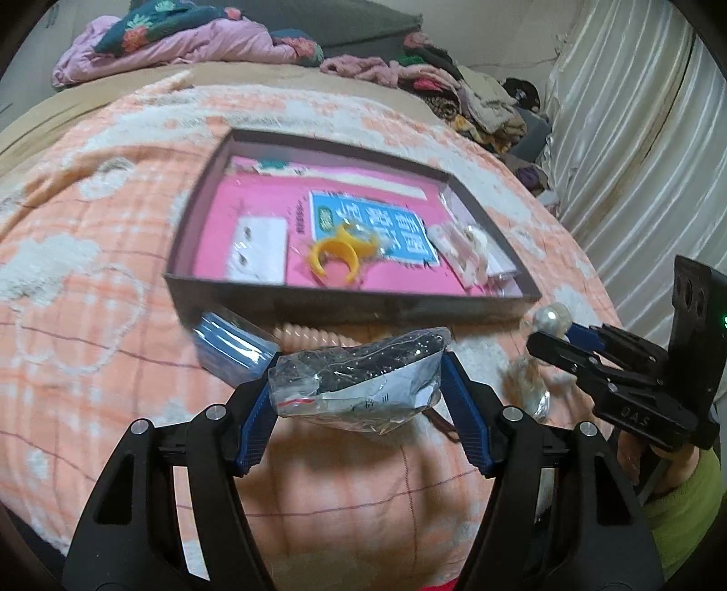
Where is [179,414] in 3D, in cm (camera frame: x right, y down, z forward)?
(-9.7, 6.6, 11.4)

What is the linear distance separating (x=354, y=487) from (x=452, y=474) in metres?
0.07

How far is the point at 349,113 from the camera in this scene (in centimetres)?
56.5

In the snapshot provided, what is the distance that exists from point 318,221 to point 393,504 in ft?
0.74

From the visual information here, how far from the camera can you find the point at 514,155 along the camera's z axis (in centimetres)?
156.5

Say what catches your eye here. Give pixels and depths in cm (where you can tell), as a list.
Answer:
- peach blanket [91,273]
- shallow dark box [355,303]: 16.4 cm
- curtain [636,137]
- blue-banded clear packet [232,346]
- blue printed card [370,223]: 26.4 cm
- yellow ring [339,255]

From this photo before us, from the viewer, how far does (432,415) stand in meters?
0.17

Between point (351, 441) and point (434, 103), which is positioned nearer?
point (351, 441)

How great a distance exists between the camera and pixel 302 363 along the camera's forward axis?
0.295 feet

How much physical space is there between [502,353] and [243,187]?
11.35 inches

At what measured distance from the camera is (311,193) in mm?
265

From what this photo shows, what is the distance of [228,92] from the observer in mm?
467

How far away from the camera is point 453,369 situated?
10.0 centimetres

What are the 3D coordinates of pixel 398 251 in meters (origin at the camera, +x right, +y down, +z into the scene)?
(0.032, -0.035, 0.254)

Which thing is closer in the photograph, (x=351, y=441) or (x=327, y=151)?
(x=351, y=441)

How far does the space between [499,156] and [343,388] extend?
6.284ft

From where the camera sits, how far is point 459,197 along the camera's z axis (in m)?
0.35

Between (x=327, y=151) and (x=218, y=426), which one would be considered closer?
(x=218, y=426)
